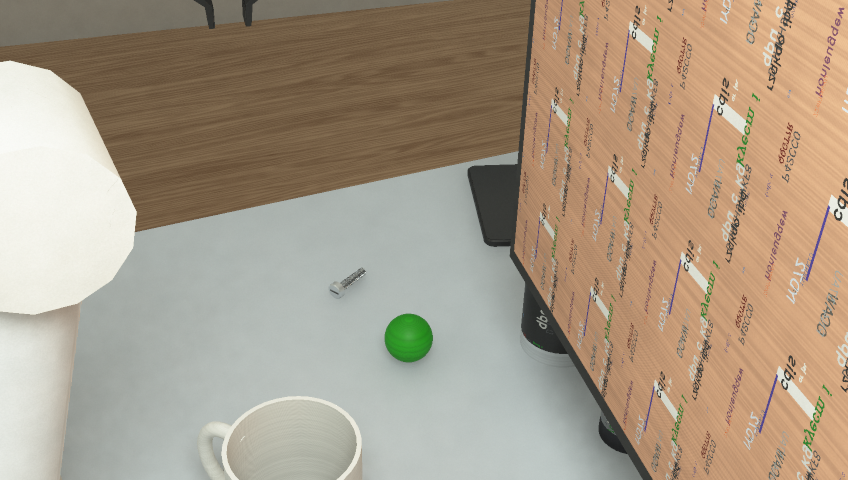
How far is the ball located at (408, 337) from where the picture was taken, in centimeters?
77.1 cm

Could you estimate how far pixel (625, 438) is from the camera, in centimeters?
56.1 cm

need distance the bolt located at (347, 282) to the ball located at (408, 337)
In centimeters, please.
11.8 cm

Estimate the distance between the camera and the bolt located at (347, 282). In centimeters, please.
86.6 cm

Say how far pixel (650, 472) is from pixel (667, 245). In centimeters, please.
13.8 cm

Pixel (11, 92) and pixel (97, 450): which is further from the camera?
pixel (97, 450)

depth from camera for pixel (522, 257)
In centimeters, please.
69.1 cm

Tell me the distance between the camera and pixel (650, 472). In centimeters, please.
53.4 cm

